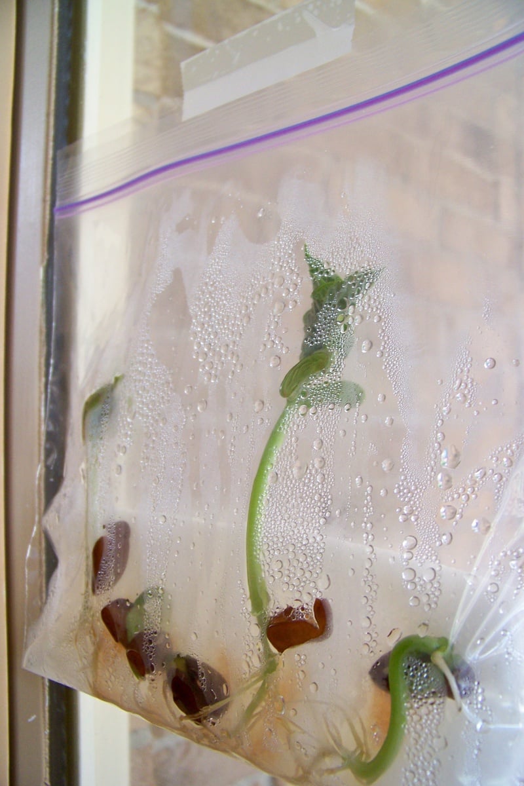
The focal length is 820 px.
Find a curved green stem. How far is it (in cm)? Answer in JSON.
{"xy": [258, 520], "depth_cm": 19.1}
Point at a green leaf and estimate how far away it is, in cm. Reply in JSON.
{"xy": [97, 409], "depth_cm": 23.5}
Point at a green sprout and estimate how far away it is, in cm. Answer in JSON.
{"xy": [308, 394], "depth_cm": 19.1}
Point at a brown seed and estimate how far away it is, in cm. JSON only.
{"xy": [110, 557], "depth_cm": 22.2}
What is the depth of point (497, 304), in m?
0.171
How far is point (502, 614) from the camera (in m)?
0.161
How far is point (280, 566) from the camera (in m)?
0.185
